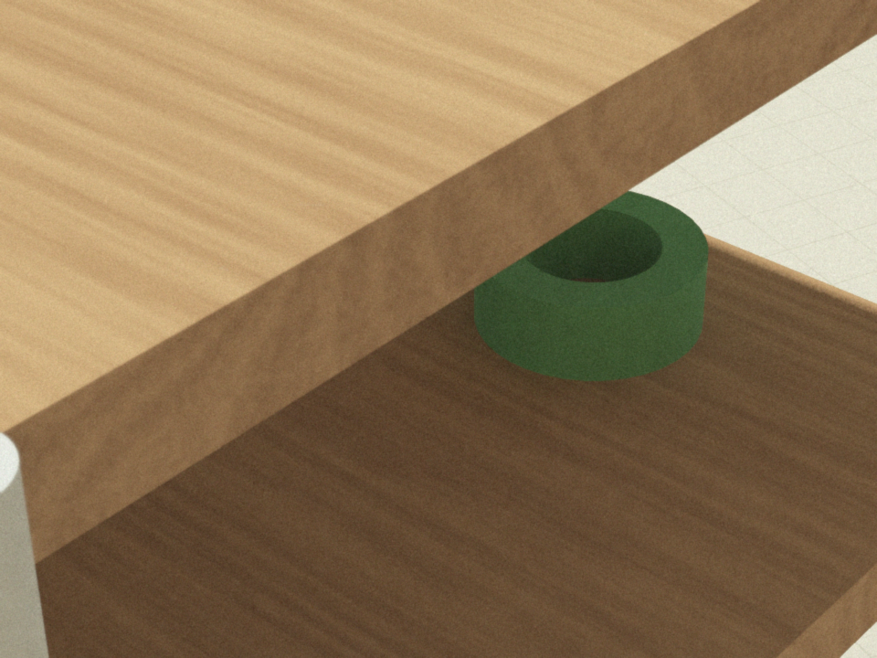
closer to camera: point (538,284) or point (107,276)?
It's point (107,276).
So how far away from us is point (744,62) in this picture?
About 28.3 centimeters from the camera.
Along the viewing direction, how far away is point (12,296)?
Depth: 21.8 centimeters.
